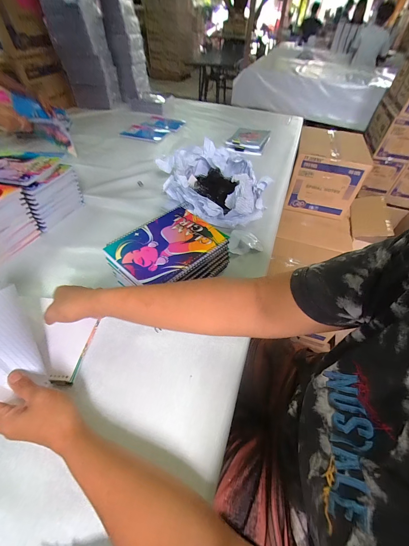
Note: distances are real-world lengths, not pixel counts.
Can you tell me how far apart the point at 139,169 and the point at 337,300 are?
874 millimetres

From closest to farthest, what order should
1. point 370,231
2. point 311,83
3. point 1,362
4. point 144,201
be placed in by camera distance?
point 1,362, point 144,201, point 370,231, point 311,83

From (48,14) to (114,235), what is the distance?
116.1cm

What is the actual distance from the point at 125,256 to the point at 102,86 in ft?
4.438

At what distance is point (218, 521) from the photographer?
8.57 inches

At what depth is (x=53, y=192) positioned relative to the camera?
0.607 meters

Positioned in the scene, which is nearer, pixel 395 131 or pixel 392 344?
pixel 392 344

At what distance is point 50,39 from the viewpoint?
44.24 inches

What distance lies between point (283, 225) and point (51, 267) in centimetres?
109.8

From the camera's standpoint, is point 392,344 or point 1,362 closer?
point 392,344

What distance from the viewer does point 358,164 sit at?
41.09 inches

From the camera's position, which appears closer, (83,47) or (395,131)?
(83,47)

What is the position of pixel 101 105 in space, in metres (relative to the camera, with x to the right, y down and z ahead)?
(-0.573, -0.930, 1.356)

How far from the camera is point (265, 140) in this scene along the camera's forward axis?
1063 millimetres

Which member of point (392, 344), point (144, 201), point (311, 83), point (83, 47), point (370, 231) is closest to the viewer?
point (392, 344)

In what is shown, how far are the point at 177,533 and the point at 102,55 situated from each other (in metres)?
1.705

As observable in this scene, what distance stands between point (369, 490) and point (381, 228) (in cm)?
177.9

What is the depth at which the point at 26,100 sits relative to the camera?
1.077 metres

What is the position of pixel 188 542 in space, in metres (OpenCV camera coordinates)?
(-0.015, 0.250, 0.198)

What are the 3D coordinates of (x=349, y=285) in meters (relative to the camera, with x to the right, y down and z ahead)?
(0.132, 0.013, 0.206)

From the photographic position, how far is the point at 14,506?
0.840 ft

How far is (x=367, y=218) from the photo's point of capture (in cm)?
148.3

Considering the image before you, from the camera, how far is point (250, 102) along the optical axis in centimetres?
239.2
